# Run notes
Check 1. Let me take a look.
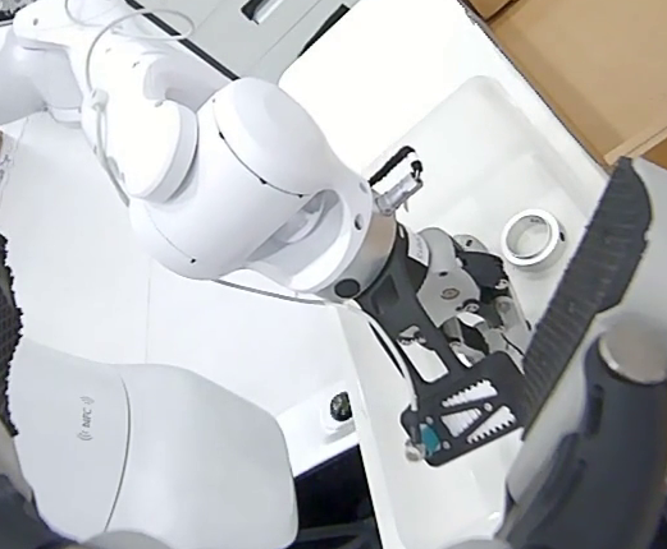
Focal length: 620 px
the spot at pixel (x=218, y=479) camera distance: 56 cm
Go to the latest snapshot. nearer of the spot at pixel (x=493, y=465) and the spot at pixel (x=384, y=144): the spot at pixel (x=493, y=465)
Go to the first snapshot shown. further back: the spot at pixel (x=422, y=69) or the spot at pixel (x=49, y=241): the spot at pixel (x=49, y=241)
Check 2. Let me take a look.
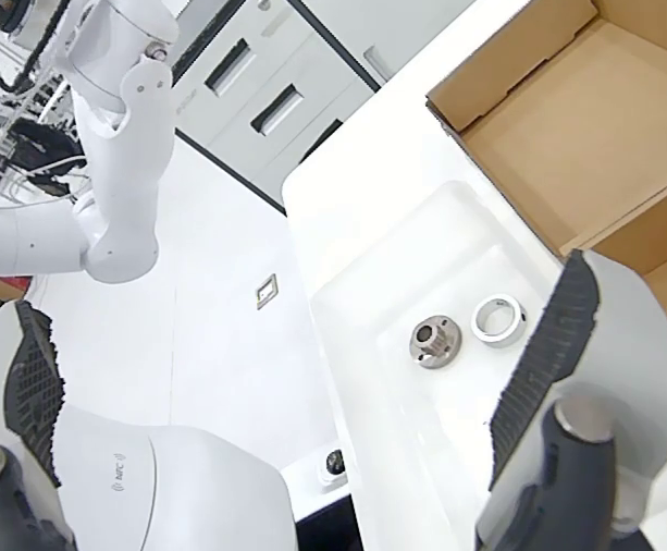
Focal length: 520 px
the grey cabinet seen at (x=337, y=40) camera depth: 103 cm
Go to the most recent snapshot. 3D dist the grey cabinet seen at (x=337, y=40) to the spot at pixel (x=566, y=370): 106 cm
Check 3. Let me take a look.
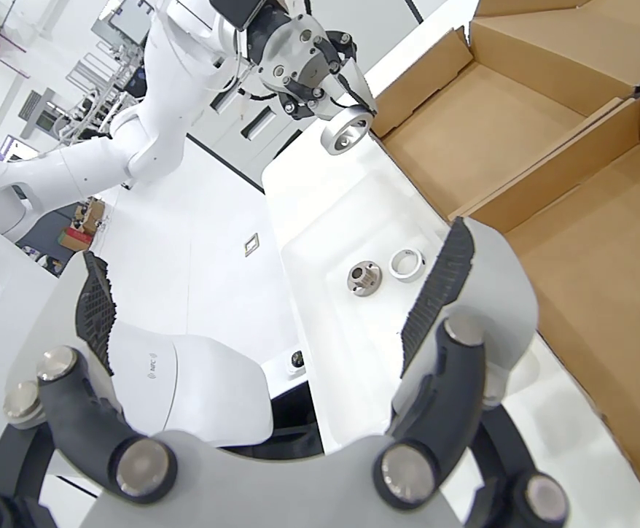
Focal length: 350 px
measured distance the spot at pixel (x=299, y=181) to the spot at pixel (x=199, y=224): 244 cm
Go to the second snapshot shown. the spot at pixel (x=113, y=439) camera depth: 50 cm
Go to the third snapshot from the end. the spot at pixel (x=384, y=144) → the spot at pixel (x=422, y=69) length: 10 cm
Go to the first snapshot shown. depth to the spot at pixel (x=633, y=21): 51 cm
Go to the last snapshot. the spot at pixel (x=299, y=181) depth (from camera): 82 cm
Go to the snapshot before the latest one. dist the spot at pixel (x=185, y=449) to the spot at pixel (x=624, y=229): 47 cm
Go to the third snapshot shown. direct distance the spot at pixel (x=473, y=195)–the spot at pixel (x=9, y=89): 681 cm
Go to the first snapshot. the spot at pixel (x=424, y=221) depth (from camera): 60 cm
